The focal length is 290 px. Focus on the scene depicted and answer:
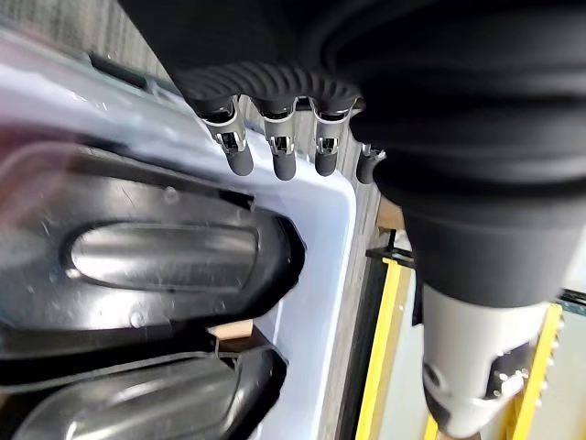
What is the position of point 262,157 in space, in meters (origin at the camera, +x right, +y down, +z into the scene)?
(-0.031, -0.066, 0.240)

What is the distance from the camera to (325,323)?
0.355 metres

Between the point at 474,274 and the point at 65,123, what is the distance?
0.197 metres

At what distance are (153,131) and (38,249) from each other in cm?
9.9

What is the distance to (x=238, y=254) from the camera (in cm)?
29.6

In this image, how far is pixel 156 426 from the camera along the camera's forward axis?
0.245m

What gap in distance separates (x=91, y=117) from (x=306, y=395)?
35.0 centimetres

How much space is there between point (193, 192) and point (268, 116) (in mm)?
127

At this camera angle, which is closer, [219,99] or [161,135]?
[219,99]

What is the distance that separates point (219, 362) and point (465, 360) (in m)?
0.261

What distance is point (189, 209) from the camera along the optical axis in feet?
0.805

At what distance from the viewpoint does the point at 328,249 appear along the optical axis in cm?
35.7

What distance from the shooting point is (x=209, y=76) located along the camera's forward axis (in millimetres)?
86

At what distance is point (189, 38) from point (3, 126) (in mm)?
139

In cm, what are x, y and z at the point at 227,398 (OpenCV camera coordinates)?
(-7.6, 17.1, 30.4)

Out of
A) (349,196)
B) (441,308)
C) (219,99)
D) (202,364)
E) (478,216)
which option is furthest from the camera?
(349,196)

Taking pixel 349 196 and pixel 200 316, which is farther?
pixel 349 196

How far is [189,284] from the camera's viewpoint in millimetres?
259

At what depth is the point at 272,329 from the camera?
1.239 ft

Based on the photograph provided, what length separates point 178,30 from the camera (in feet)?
0.227

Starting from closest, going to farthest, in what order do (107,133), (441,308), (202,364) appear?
(441,308)
(107,133)
(202,364)

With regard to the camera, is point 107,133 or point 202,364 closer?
point 107,133

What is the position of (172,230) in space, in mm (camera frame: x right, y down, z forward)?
(-105, -5, 238)
